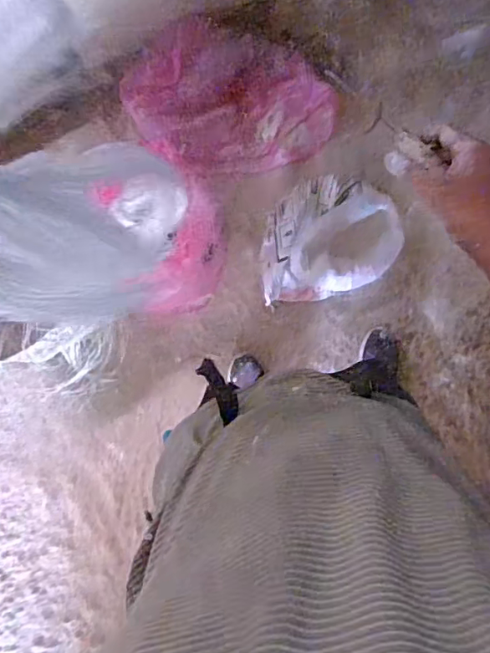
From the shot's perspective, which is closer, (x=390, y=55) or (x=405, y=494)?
(x=405, y=494)

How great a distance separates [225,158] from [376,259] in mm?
495

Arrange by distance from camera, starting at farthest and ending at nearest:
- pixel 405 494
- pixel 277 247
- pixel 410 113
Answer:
pixel 410 113, pixel 277 247, pixel 405 494

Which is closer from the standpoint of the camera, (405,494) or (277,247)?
(405,494)

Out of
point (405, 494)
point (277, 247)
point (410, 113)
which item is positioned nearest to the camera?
point (405, 494)

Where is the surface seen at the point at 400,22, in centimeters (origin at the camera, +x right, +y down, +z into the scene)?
(44.3, -86.7, 142.8)

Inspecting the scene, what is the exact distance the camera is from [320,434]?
421mm

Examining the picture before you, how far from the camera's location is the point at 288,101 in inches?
59.57

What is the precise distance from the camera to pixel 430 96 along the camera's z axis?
149.3cm

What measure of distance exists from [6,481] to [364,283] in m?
1.090

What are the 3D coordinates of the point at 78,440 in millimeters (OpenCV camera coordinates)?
(-449, 301, 1499)

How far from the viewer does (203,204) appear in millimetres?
1170

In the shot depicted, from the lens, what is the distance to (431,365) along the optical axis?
143.0 cm

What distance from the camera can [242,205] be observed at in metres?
1.429

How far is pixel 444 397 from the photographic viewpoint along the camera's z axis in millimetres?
1427

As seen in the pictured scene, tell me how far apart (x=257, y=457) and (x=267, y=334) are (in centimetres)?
103.8

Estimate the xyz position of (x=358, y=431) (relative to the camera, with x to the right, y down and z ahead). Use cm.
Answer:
(8.9, 8.0, 42.0)

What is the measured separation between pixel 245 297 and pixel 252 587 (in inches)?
47.06

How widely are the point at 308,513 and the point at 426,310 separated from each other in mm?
1184

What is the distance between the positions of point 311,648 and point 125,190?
1035 millimetres

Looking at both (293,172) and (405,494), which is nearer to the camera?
(405,494)

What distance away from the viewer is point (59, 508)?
1.497m

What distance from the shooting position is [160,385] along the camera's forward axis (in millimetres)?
1498
